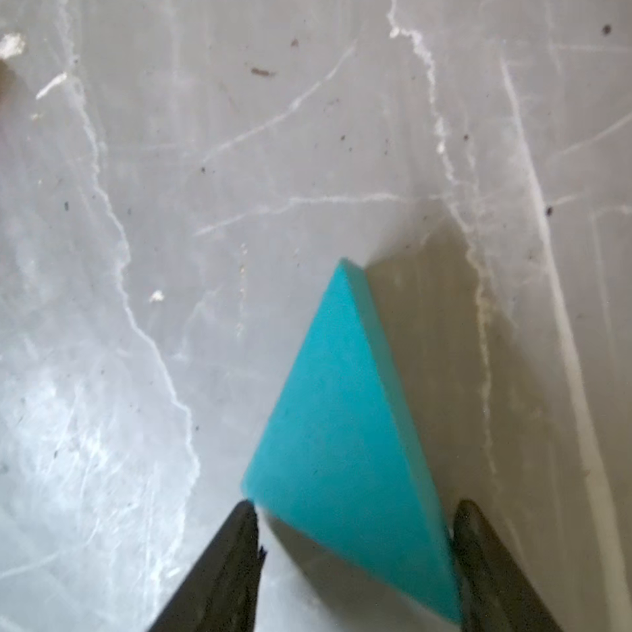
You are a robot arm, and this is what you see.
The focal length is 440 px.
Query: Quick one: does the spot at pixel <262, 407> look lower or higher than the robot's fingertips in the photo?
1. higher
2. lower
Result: 1. higher
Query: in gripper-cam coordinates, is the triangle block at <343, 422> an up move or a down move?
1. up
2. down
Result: 1. up
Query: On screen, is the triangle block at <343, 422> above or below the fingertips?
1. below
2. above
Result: 2. above
